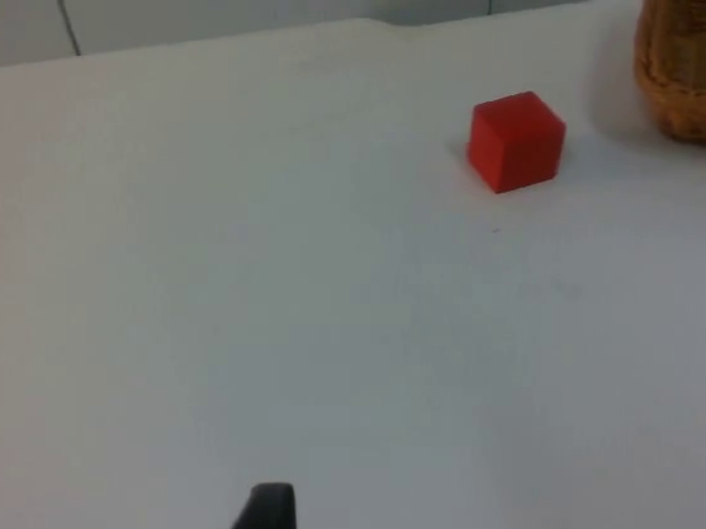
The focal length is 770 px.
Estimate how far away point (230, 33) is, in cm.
73.4
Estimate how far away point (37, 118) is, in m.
0.657
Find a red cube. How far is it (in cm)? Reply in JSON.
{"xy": [517, 142], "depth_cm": 54.4}
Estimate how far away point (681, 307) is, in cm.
50.0
